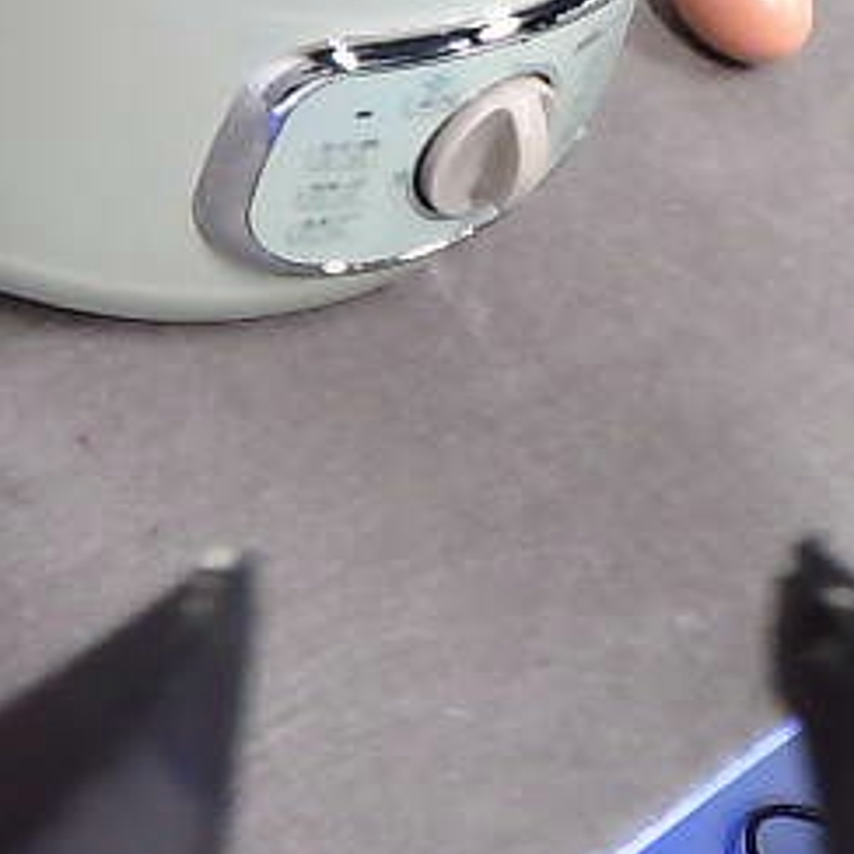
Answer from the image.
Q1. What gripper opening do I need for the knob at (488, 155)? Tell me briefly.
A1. About 4 centimeters, judging by the image.

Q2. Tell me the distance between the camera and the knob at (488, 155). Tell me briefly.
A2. Roughly 36 centimeters.

